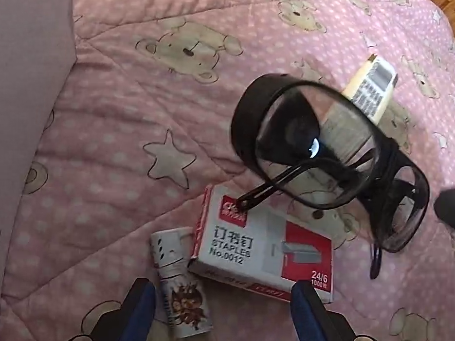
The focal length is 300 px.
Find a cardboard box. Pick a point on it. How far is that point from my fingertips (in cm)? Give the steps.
Where the fingertips would meet: at (221, 285), depth ≈ 13.1 cm
Cardboard box: at (259, 250), depth ≈ 12.3 cm
Ahead = object depth - fingertip depth = 12.3 - 13.1 = -0.8 cm
Right of the fingertips ≈ 1.6 cm
Down from the fingertips ≈ -1.7 cm
Straight-line distance = √(ahead² + right² + down²) = √((-0.8)² + 1.6² + (-1.7)²) = 2.5 cm
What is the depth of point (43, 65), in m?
0.100
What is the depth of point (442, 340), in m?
0.172
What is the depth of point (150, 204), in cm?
13.3
